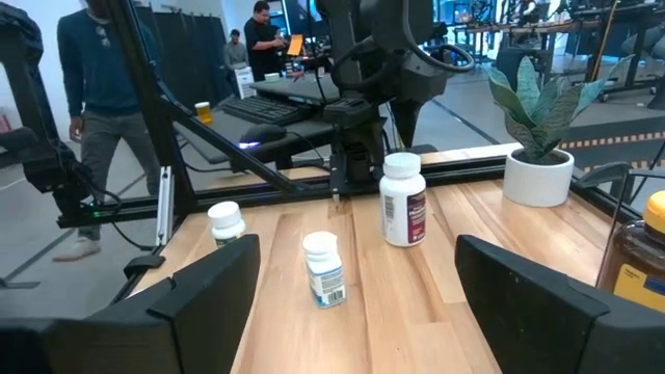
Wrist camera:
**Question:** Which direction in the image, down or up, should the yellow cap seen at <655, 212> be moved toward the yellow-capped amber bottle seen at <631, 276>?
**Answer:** down

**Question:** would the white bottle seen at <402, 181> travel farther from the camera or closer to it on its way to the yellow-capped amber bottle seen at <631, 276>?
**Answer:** closer

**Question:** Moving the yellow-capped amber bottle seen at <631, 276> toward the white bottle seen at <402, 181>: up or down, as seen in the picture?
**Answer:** up

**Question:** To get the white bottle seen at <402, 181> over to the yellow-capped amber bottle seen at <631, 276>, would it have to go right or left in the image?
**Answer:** right

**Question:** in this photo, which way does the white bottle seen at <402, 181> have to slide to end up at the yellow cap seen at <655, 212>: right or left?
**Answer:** right

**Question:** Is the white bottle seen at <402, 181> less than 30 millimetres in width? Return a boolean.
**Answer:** false

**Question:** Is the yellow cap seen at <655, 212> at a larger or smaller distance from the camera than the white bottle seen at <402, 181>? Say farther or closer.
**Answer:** closer

